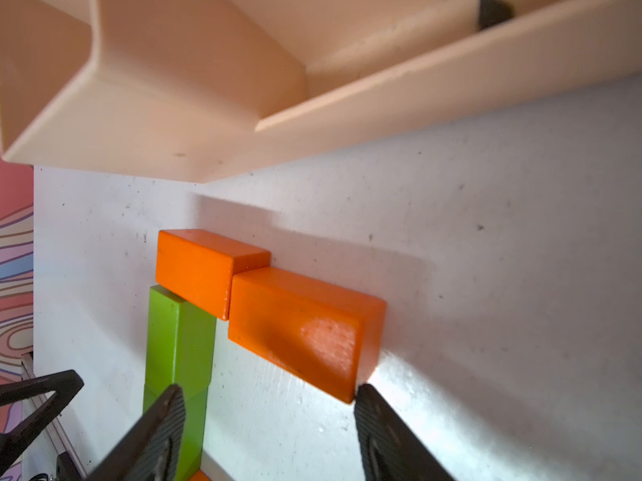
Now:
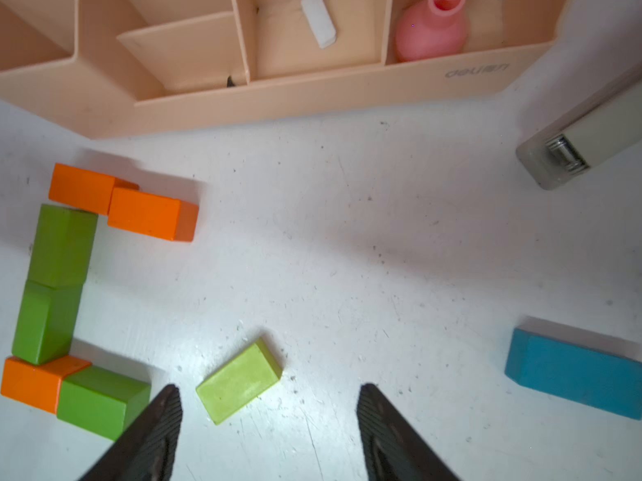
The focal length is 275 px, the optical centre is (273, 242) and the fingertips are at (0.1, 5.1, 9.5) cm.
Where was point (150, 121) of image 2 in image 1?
[282, 146]
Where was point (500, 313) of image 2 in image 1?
out of view
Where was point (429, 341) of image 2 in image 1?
out of view
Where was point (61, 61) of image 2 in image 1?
[77, 79]
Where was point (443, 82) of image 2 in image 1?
out of view
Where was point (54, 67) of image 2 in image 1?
[73, 94]
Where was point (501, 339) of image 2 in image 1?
out of view
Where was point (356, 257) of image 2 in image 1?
out of view
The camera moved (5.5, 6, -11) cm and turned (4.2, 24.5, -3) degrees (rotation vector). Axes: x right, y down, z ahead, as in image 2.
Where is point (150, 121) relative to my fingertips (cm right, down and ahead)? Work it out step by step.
Same point in image 1: (282, 146)
Lens distortion: small, but non-square pixels can throw off triangulation
Depth by eye ≈ 21.4 cm
Right of the camera ≈ -9.6 cm
Down from the camera ≈ -8.8 cm
Offset = (right, down, depth) - fingertips = (-9.6, -8.8, 21.4) - (0.1, 5.1, 9.5) = (-9.7, -13.9, 11.9) cm
If I closed now, would that point be between the fingertips? no
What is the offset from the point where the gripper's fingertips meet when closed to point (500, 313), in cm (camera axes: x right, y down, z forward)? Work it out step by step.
Same point in image 1: out of view, so can't triangulate
Depth by eye ≈ 18.1 cm
Right of the camera ≈ 15.0 cm
Down from the camera ≈ 4.4 cm
Offset = (right, down, depth) - fingertips = (15.0, 4.4, 18.1) - (0.1, 5.1, 9.5) = (14.9, -0.7, 8.6) cm
If I closed now, would that point be between the fingertips? no
